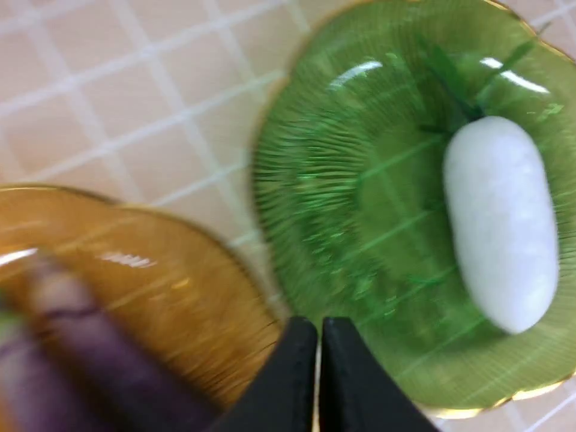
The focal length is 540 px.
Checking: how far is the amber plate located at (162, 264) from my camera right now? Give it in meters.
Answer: 0.266 meters.
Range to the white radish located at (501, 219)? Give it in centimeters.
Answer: 27.9 centimeters.
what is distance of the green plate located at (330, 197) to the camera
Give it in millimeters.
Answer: 301 millimeters.
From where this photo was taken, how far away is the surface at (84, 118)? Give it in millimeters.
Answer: 283 millimeters.
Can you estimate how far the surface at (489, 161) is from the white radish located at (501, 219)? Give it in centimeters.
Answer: 3.1 centimeters.
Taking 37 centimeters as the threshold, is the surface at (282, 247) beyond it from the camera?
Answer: No.
